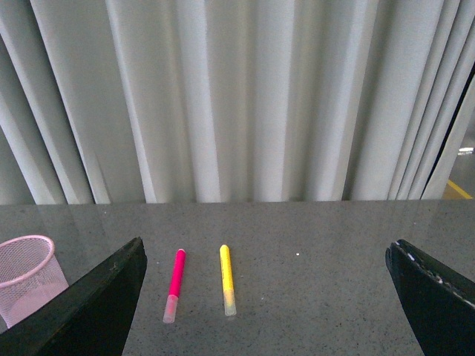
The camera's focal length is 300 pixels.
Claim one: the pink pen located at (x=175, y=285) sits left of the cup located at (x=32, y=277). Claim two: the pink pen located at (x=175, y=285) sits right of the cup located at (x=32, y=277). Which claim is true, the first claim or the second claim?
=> the second claim
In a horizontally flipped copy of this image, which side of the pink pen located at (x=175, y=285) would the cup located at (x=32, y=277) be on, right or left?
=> right
